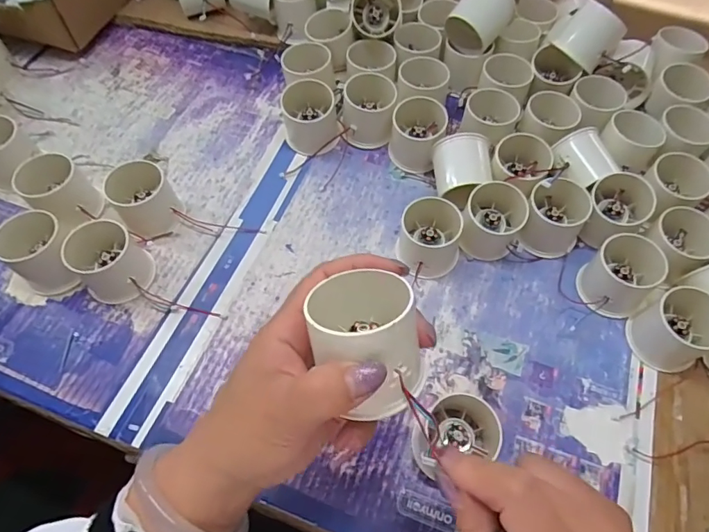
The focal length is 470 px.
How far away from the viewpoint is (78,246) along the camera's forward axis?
397 mm

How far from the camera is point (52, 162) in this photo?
431 millimetres

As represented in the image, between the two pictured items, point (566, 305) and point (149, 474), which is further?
point (566, 305)

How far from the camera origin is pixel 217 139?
1.649ft

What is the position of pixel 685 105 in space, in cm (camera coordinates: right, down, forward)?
(31.7, -15.4, 43.8)

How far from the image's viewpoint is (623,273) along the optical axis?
383 millimetres

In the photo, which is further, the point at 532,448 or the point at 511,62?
the point at 511,62

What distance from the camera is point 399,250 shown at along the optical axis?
43.1 cm

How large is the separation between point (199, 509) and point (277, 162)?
0.335 meters

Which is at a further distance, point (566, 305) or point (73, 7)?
point (73, 7)

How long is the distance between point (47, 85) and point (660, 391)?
2.272 feet

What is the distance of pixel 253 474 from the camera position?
0.227 metres

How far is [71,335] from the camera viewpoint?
400mm

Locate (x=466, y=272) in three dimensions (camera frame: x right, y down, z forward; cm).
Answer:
(10.1, 0.6, 42.0)

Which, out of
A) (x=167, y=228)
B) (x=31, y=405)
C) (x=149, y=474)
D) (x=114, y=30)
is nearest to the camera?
(x=149, y=474)

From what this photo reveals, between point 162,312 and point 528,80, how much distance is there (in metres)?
0.411

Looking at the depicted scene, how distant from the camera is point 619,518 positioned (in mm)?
210

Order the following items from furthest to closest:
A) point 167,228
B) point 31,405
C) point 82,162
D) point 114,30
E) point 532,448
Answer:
point 114,30
point 82,162
point 167,228
point 31,405
point 532,448

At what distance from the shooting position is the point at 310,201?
46.1 cm

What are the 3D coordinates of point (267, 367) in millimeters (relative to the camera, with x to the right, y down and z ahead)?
(-42, 48, 228)

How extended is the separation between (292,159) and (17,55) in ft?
1.196

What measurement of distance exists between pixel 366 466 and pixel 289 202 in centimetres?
24.9

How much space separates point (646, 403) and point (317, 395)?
0.298 metres
